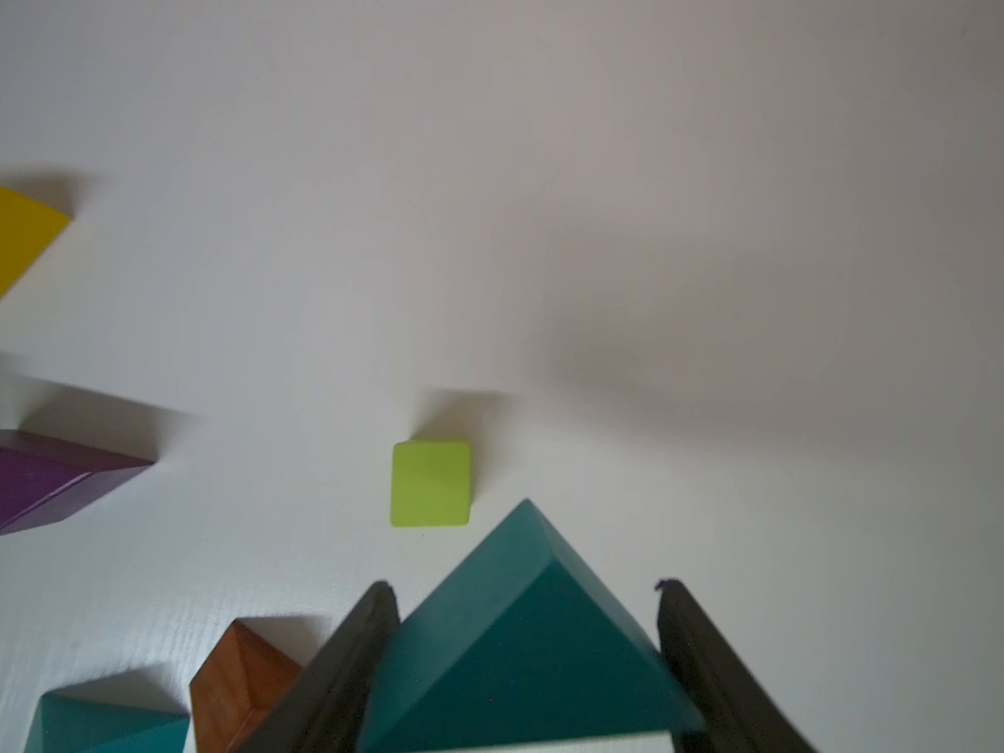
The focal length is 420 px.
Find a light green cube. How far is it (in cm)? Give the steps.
Position in the image: (431, 466)
Endpoints: (392, 483), (470, 483)
Apparent size = 470 − 392 = 78 px
Actual size ≈ 3.1 cm
Depth = focal length × actual size ÷ apparent size = 420 × 3.1 ÷ 78 = 16.7 cm
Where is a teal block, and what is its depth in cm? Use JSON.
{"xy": [75, 725], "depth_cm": 16.3}
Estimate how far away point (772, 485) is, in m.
0.215
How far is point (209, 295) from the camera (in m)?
0.193
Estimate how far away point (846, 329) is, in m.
0.230
